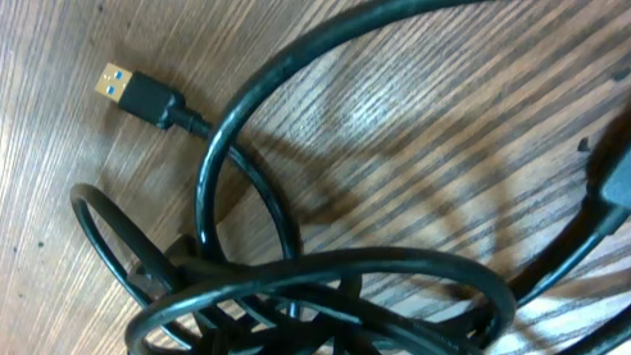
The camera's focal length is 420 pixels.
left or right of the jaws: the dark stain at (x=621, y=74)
right

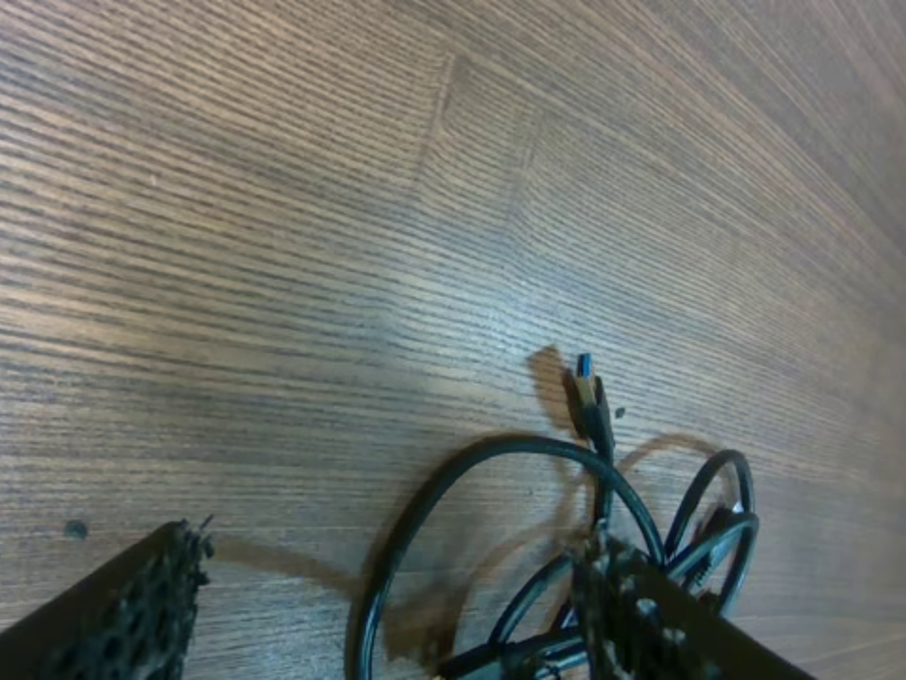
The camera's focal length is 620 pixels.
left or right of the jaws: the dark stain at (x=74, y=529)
left

